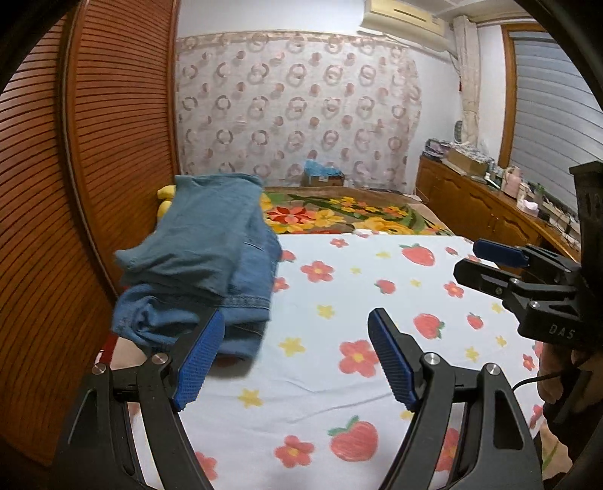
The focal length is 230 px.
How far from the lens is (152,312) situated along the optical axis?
19.0 cm

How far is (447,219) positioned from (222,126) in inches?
80.14

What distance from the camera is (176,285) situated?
0.20 m

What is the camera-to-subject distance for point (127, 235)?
0.67m

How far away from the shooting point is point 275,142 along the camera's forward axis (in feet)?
5.94

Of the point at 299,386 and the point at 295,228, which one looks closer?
the point at 299,386

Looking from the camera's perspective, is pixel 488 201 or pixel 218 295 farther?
pixel 488 201

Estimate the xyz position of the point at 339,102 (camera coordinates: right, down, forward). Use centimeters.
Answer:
(36.8, -127.7, 162.8)

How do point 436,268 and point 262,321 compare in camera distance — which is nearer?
point 262,321

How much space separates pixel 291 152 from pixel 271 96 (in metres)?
0.53

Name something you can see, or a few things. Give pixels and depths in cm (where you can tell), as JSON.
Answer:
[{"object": "slatted wooden wardrobe doors", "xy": [121, 151], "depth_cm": 56.7}, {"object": "bed", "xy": [339, 381], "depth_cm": 21.4}, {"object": "wooden cabinet", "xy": [482, 211], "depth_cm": 119.7}, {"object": "pants", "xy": [204, 260], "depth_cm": 19.4}, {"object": "ring-patterned curtain", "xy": [298, 113]}]

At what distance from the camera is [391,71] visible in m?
1.42

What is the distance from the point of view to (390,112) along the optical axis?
1638 millimetres

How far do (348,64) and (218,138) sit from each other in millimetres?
1286

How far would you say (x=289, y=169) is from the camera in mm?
1959

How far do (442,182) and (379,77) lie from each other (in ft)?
3.50

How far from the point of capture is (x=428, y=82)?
4.706ft

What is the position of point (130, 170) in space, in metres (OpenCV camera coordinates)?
(-0.597, -0.306, 0.647)
